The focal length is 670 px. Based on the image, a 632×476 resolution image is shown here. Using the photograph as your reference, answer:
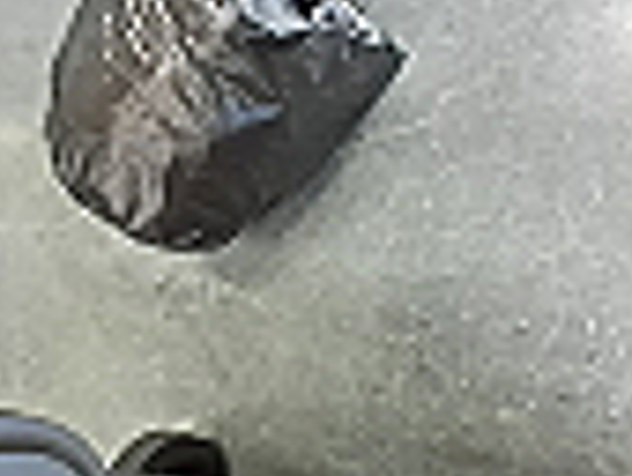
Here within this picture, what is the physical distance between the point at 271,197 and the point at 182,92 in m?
0.15

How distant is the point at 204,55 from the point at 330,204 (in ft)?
0.77

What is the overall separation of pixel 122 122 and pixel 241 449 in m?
0.42

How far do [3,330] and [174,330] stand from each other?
1.461 feet

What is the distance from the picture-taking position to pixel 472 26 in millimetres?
619

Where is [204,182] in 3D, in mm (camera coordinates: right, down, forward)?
(-98, -51, 635)

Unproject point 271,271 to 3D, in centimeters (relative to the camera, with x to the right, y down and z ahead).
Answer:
(-4.9, 3.9, 79.8)

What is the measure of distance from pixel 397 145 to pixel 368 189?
58 millimetres

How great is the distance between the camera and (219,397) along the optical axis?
0.86 m

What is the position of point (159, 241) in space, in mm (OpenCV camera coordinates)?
(-147, 3, 687)

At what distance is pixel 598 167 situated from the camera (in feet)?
1.77

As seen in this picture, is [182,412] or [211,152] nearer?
[211,152]

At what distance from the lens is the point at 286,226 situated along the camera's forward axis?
0.78m

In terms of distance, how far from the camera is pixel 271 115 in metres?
0.60

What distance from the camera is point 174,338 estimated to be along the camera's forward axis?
0.92 meters

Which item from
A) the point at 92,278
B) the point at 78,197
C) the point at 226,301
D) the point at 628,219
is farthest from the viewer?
the point at 92,278

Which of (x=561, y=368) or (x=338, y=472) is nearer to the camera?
(x=561, y=368)

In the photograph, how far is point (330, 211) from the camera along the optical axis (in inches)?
28.97

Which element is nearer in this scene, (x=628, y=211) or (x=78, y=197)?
(x=628, y=211)

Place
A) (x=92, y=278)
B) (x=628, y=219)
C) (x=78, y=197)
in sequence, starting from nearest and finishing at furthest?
(x=628, y=219), (x=78, y=197), (x=92, y=278)

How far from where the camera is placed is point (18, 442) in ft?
1.06

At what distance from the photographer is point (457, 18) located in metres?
0.63

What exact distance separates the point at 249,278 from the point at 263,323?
57 millimetres
